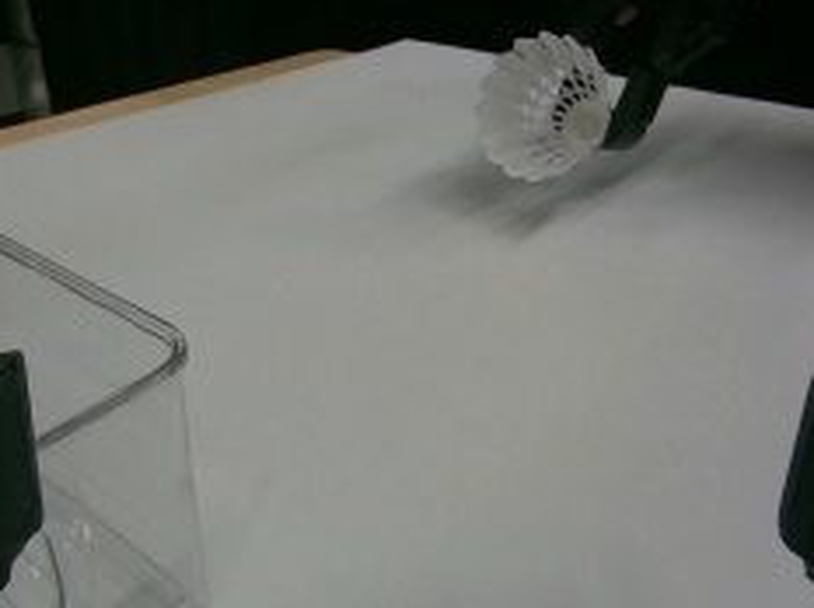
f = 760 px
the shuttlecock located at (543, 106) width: 7 cm
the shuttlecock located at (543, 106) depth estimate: 37 cm
